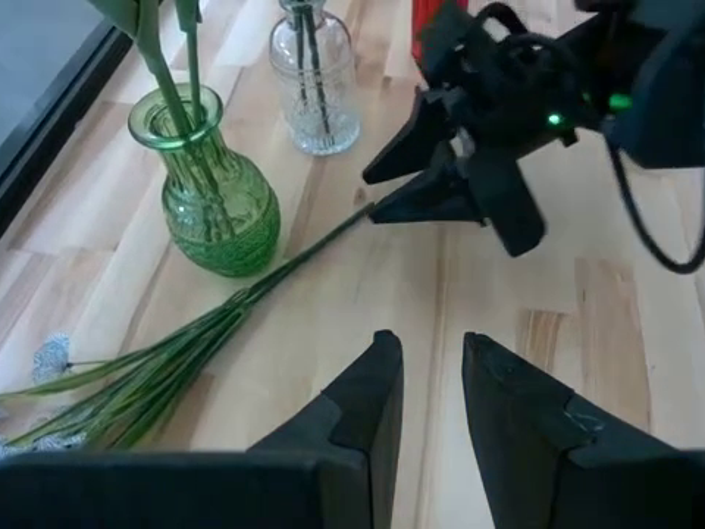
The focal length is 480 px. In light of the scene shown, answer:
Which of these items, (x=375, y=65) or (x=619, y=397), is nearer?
(x=619, y=397)

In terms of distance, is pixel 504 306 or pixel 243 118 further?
pixel 243 118

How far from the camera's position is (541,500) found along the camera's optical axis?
6.1 centimetres

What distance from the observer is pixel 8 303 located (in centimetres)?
36.5

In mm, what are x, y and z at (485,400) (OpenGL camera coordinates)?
(24, -24, -84)

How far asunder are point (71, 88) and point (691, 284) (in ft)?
1.826

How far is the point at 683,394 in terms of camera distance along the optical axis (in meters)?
0.289

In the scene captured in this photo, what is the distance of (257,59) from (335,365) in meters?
0.337

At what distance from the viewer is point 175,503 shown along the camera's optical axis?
0.037 m

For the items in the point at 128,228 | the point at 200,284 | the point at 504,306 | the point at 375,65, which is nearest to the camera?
the point at 504,306

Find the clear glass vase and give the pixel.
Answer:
(313, 90)

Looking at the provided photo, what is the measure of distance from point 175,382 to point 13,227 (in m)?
0.212

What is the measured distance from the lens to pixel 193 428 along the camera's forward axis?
30.7 cm

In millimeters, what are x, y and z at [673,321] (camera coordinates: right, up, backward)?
(226, -40, -315)

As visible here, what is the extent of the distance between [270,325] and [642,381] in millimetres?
253

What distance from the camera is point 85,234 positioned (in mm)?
393

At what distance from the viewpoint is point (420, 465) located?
0.283 meters

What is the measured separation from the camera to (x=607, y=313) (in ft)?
1.056
